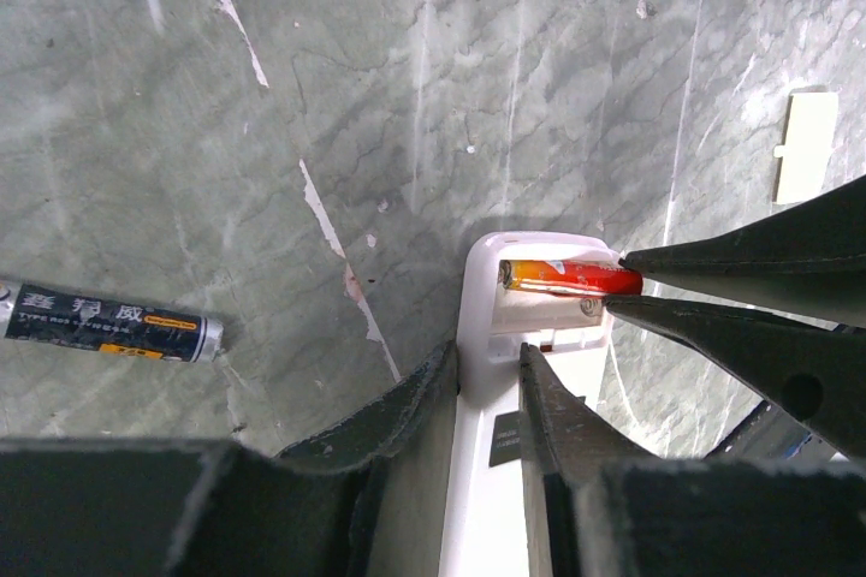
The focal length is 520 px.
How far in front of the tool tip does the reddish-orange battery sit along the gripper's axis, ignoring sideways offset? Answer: Roughly 17 mm.
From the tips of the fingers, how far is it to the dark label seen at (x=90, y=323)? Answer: Roughly 90 mm.
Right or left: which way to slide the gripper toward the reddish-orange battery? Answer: Right.
